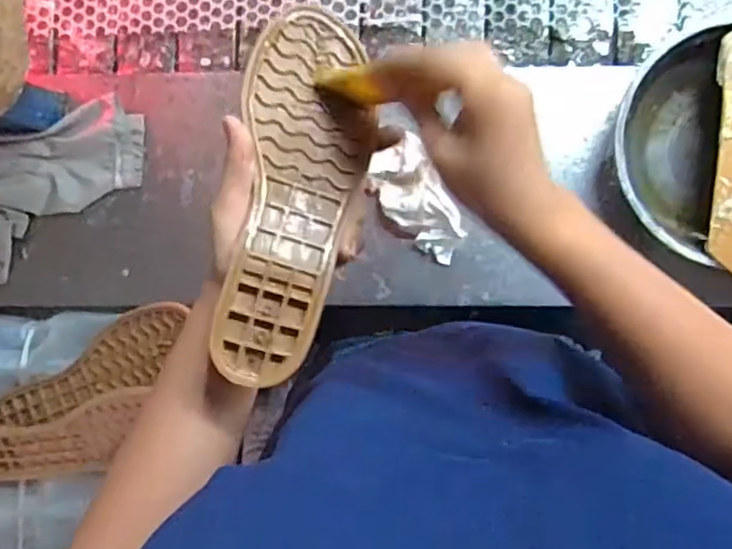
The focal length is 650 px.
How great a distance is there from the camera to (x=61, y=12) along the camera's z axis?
0.71 metres

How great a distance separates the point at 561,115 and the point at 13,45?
19.46 inches

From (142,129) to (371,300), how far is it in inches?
11.39

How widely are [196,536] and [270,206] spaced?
0.643 ft

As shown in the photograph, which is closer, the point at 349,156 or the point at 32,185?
the point at 349,156

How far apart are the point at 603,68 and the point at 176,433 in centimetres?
52.0

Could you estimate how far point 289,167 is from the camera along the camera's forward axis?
406 millimetres

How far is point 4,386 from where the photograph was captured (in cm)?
71.7

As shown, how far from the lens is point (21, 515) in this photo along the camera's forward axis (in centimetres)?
70.6

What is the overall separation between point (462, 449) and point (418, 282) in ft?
1.19

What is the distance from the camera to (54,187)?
67.3 centimetres

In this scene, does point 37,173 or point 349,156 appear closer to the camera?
point 349,156

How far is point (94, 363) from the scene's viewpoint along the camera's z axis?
2.212 feet

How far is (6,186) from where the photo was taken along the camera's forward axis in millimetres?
676

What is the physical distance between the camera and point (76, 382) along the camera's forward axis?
678mm

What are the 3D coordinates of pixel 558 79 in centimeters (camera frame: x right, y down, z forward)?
(19.9, -20.1, 64.2)

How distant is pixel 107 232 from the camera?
683 millimetres

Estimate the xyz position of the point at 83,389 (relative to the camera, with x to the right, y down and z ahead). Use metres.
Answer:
(-0.274, 0.110, 0.677)

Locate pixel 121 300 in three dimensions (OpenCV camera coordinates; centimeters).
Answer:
(-24.4, 2.4, 68.7)
